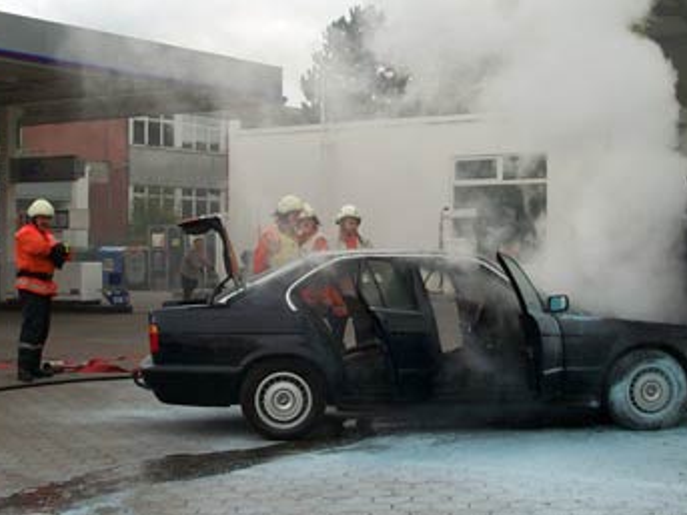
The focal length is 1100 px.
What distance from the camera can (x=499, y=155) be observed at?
9828 mm

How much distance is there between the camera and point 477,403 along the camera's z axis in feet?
26.1

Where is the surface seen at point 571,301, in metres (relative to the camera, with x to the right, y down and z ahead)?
(1.81, 0.35, 8.68)

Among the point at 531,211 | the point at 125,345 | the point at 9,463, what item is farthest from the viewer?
the point at 125,345

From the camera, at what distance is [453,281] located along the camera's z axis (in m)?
8.29

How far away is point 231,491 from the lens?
20.9 feet

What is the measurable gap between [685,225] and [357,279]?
8.76 feet

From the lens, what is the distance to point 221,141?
19.1 metres

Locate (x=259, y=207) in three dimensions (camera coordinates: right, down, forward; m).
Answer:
(-1.05, -0.62, 13.73)

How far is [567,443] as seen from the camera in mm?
7661

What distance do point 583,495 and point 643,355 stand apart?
2.25m

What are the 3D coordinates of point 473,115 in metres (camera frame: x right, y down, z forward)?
(1.19, -1.29, 10.00)

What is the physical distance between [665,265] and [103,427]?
4.64 metres

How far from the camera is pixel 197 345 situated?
8.05 m

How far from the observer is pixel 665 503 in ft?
19.3

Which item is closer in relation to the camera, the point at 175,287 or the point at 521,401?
the point at 521,401

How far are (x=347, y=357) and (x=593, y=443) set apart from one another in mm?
1848

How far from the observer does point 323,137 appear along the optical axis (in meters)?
13.1

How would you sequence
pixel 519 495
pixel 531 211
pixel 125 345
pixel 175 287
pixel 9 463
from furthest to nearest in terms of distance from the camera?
pixel 175 287 > pixel 125 345 > pixel 531 211 > pixel 9 463 > pixel 519 495

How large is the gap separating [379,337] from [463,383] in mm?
701

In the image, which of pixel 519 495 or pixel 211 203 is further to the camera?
pixel 211 203

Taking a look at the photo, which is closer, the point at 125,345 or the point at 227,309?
the point at 227,309

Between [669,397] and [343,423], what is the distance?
2.49m
